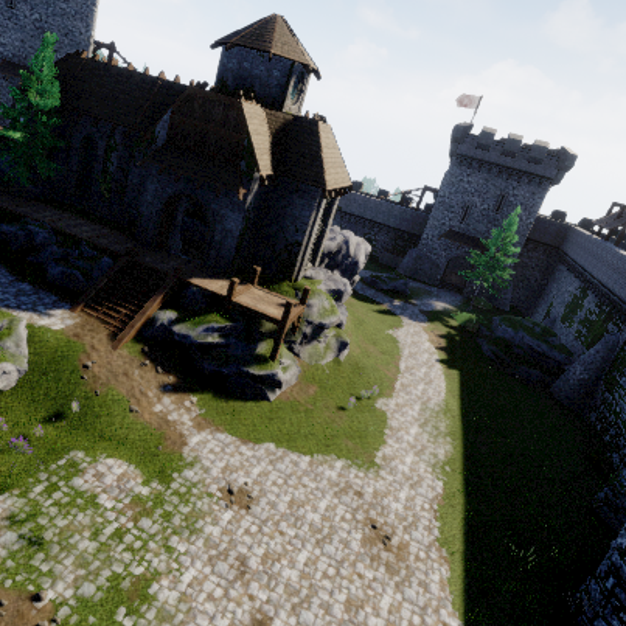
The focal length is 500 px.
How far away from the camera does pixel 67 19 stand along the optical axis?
41.0 meters

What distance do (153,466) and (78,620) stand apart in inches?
236

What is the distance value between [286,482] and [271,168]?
15.9 m

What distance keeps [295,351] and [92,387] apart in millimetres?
11442

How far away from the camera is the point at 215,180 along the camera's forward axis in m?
24.8

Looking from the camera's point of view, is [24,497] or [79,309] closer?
[24,497]

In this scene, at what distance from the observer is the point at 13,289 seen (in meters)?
22.1

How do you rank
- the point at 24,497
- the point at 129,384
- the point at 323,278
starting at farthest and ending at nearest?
the point at 323,278 → the point at 129,384 → the point at 24,497

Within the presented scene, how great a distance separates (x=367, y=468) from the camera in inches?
878

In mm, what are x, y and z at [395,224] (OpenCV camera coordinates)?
(9664, -10839, 61671)

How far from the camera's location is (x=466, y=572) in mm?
18965

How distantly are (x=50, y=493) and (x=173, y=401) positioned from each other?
6.70m

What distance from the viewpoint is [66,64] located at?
30093 mm

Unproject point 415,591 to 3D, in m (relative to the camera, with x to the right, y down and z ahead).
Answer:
(3.19, 8.96, 17.21)

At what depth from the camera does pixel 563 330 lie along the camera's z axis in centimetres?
4748

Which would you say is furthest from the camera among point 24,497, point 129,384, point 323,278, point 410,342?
point 410,342

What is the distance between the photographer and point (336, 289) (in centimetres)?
3183

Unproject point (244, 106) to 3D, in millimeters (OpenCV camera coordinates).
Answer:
(-3486, -10447, 24347)

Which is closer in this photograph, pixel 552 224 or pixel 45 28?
pixel 45 28

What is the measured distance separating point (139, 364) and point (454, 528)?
14.5 metres

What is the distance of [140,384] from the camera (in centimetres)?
2078

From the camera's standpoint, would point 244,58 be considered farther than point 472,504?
Yes

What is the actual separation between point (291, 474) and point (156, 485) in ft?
18.1
